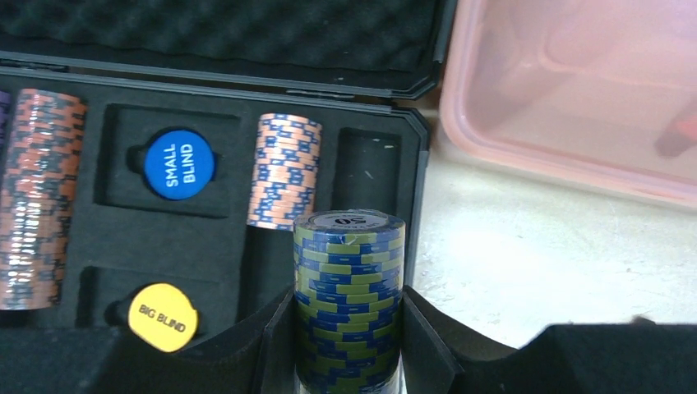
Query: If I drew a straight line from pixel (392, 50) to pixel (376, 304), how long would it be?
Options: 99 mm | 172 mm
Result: 172 mm
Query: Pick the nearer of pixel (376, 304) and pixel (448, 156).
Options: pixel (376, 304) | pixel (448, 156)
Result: pixel (376, 304)
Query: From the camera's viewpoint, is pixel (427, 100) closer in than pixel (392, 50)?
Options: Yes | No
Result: No
